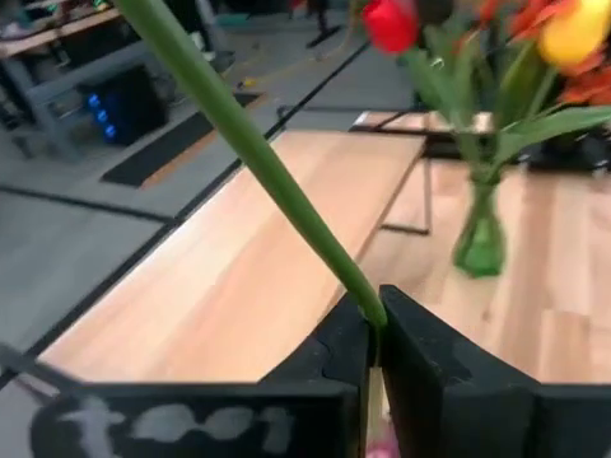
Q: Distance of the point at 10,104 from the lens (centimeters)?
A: ~343.1cm
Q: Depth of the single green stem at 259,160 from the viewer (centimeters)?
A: ~6.6cm
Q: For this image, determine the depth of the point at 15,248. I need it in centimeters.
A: ~242.1cm
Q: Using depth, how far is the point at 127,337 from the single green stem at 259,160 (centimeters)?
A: ~30.2cm
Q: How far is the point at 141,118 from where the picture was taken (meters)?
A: ~3.305m
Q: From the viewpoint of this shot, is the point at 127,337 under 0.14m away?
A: nope
